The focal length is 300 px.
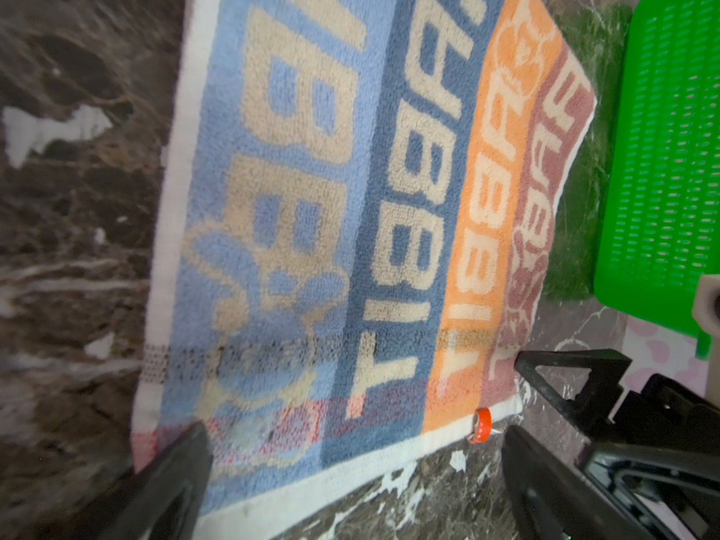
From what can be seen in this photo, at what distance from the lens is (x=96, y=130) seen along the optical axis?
7.3 cm

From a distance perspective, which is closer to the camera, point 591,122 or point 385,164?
point 385,164

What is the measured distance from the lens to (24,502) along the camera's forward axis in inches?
2.87

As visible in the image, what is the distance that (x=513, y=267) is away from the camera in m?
0.205

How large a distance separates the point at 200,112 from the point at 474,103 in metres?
0.130

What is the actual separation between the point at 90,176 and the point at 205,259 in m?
0.032

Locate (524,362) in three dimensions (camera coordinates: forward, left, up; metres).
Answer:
(0.235, -0.126, -0.067)

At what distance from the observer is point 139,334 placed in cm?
8.4

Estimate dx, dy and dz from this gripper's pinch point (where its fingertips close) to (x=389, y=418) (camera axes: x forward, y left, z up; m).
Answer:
(0.052, -0.017, -0.016)

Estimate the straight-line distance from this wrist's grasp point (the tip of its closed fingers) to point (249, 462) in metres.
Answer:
0.038

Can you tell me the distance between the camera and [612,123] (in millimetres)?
330

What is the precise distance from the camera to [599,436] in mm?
232

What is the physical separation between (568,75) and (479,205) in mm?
113

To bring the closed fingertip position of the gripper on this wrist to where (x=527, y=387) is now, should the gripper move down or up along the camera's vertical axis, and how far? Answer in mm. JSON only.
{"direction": "down", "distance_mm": 48}

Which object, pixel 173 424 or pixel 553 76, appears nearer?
pixel 173 424

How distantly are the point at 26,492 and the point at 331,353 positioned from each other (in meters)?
0.088

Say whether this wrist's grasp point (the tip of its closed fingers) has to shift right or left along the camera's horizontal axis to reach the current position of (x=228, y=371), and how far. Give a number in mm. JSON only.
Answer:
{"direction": "left", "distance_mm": 39}

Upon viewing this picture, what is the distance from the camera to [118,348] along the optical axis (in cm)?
8.1

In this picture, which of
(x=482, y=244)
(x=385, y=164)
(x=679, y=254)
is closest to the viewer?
(x=385, y=164)

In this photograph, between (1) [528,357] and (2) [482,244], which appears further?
(1) [528,357]

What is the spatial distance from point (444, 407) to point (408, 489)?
0.167 ft

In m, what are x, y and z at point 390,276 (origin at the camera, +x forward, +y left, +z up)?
(0.132, -0.013, -0.003)

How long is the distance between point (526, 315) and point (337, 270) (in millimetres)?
183

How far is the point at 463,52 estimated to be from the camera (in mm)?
142

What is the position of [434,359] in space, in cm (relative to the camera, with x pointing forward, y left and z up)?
(16.1, -3.9, -4.4)

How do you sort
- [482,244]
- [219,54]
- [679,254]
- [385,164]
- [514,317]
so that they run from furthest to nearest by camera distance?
1. [679,254]
2. [514,317]
3. [482,244]
4. [385,164]
5. [219,54]

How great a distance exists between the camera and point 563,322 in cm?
31.6
